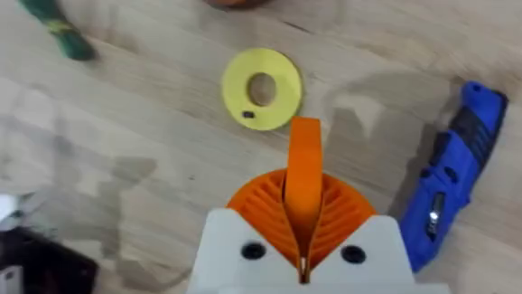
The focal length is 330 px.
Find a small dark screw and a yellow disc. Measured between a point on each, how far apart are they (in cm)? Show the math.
Small dark screw: pixel (254, 250), depth ≈ 14.0 cm
Yellow disc: pixel (256, 61), depth ≈ 35.7 cm
Difference in the image plane ≈ 14.5 cm
Depth difference = 35.7 - 14.0 = 21.7 cm
Straight-line distance = √(difference in the image plane² + depth difference²) = √(14.5² + 21.7²) = 26.1 cm
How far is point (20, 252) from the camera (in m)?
0.437
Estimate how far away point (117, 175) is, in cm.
43.0
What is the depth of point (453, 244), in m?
0.375
